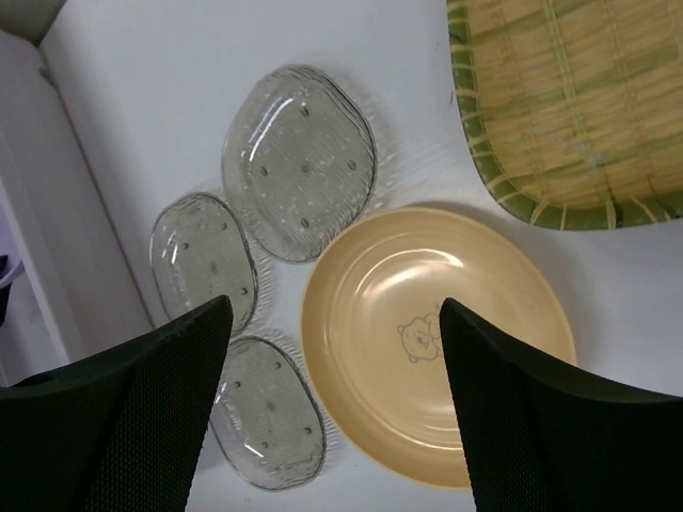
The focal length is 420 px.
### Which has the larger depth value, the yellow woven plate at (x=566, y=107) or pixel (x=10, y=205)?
pixel (x=10, y=205)

